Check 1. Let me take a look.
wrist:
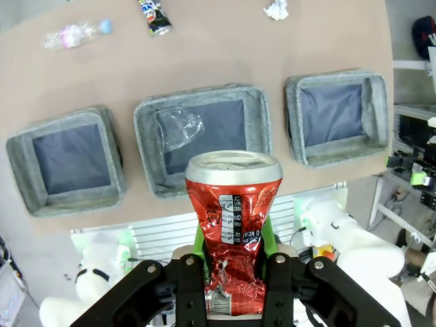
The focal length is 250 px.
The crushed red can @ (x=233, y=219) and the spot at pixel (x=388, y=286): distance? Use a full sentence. The estimated distance from the spot at pixel (x=388, y=286) to the crushed red can @ (x=233, y=219) is 68.1 cm.
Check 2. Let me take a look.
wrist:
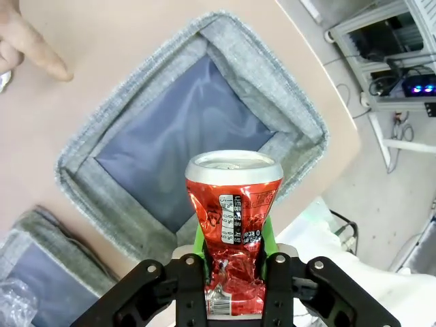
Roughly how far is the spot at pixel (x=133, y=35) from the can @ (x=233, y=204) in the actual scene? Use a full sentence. The can @ (x=233, y=204) lies at a distance from the spot at pixel (x=133, y=35) of about 30.2 cm.
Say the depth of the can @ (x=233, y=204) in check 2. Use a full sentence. The z-distance from the camera to the can @ (x=233, y=204) in check 2 is 10.7 cm.
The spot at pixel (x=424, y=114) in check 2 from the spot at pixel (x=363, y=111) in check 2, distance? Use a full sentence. The distance of the spot at pixel (x=424, y=114) in check 2 from the spot at pixel (x=363, y=111) in check 2 is about 102.2 cm.
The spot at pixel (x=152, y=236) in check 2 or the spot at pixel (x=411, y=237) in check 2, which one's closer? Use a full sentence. The spot at pixel (x=411, y=237) in check 2 and the spot at pixel (x=152, y=236) in check 2 differ in depth, and the closer of them is the spot at pixel (x=152, y=236) in check 2.
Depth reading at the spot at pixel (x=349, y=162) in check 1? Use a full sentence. The camera's distance to the spot at pixel (x=349, y=162) in check 1 comes out to 69.5 cm.
